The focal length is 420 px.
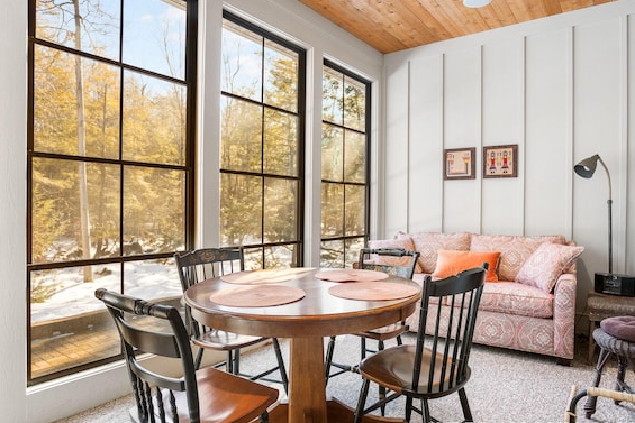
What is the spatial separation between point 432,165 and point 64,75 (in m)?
3.52

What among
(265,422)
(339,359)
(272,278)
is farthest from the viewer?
(339,359)

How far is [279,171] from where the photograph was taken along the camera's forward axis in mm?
3650

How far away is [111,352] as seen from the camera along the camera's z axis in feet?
8.43

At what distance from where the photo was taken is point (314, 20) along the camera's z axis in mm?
3876

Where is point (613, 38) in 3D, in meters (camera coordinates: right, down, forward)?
(2.62, -1.53, 3.63)

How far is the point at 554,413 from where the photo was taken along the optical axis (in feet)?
7.58

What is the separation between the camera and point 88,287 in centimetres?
242

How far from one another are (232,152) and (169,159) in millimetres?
541

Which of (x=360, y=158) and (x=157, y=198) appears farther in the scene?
(x=360, y=158)

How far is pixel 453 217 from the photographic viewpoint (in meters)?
4.49

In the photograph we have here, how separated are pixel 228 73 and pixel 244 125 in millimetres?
400

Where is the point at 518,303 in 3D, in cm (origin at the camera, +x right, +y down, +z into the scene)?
(154, 70, 318)

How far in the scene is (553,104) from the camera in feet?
12.9

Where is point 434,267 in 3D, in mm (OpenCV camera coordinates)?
(1147, 550, 4103)

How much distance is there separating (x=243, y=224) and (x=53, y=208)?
1.33m

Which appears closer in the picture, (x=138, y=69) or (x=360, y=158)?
(x=138, y=69)

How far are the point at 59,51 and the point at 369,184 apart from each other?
333cm

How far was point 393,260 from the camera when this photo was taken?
3.99m

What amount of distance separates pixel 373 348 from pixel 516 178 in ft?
7.27

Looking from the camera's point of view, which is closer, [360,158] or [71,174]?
[71,174]

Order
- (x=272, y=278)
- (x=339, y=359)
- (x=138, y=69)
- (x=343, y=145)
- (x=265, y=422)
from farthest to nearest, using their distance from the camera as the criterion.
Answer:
(x=343, y=145)
(x=339, y=359)
(x=138, y=69)
(x=272, y=278)
(x=265, y=422)

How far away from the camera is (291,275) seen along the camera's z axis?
236 centimetres
